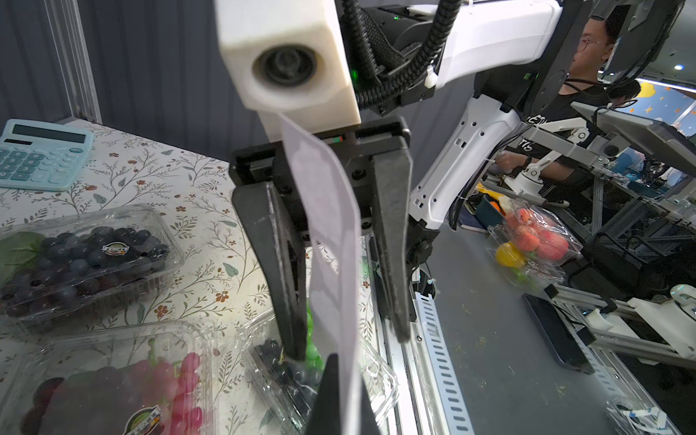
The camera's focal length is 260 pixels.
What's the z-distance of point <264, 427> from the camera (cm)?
28.9 centimetres or so.
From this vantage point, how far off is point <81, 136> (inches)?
About 19.4 inches from the camera.
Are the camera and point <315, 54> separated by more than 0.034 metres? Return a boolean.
True
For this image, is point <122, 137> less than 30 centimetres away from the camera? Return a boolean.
False
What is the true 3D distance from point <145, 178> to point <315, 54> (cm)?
About 60.4 centimetres apart.
